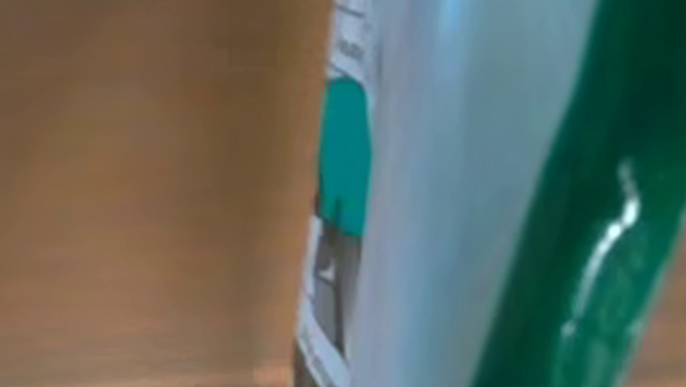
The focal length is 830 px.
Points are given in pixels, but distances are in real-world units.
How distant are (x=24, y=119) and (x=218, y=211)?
0.082 m

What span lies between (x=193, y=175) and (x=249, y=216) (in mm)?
24

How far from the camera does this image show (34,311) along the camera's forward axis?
0.999 feet

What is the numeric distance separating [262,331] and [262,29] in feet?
0.319

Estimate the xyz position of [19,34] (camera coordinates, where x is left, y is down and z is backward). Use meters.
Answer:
(0.112, -0.054, -0.300)

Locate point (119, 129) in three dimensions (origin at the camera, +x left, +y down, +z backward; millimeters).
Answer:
(76, -21, -288)

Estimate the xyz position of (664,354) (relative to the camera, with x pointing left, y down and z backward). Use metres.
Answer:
(-0.093, 0.046, -0.233)

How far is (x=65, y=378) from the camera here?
0.302 metres

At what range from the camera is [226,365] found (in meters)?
0.280

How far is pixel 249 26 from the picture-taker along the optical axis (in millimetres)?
271

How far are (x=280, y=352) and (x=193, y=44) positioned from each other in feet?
0.341

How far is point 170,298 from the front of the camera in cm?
28.5

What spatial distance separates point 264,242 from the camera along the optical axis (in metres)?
0.272

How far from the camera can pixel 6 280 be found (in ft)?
1.010

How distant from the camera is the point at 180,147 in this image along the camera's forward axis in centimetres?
28.1

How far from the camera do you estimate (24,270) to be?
0.305m
